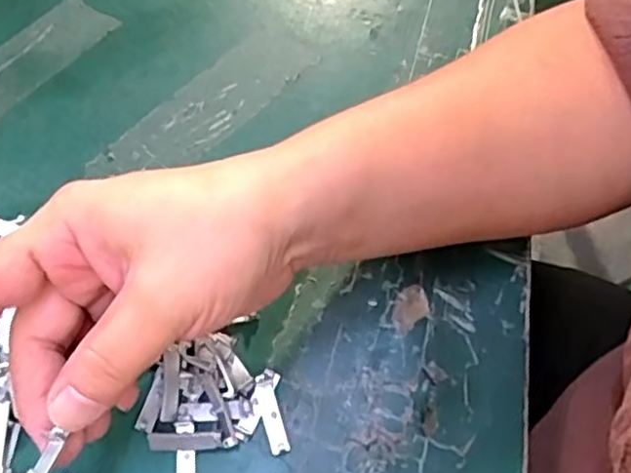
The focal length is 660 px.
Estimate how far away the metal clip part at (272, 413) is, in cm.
26.0
